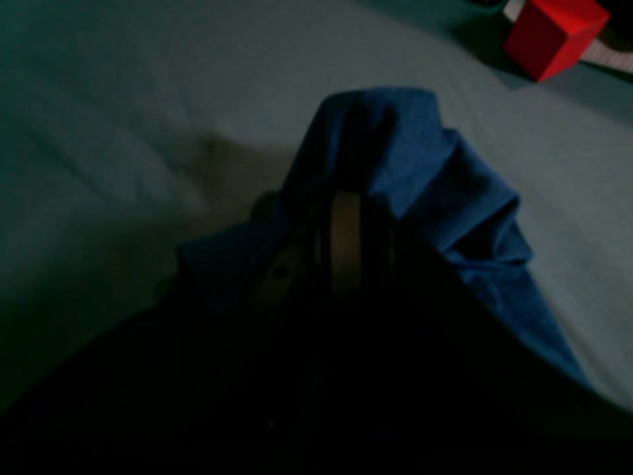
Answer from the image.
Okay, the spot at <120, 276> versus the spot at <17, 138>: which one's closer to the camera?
the spot at <120, 276>
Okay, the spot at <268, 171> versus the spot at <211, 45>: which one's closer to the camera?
the spot at <268, 171>
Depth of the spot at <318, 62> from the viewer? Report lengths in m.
0.198 m
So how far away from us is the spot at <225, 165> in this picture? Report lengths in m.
0.173 m
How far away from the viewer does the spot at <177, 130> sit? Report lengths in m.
0.182 m
